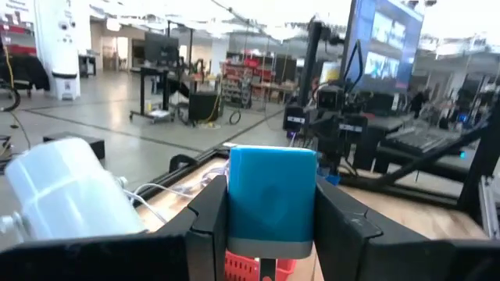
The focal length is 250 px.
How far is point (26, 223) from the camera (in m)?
0.269
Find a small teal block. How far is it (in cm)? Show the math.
Pixel: (271, 200)
Edges: (268, 258), (273, 146)
Apparent size = sqrt((273 - 268)**2 + (258 - 146)**2) = 112 px
Real size ~ 3.8 cm
Depth = focal length * real size / apparent size = 250 * 3.8 / 112 = 8.5 cm
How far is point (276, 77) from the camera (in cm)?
527.0
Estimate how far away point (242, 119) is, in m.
5.158
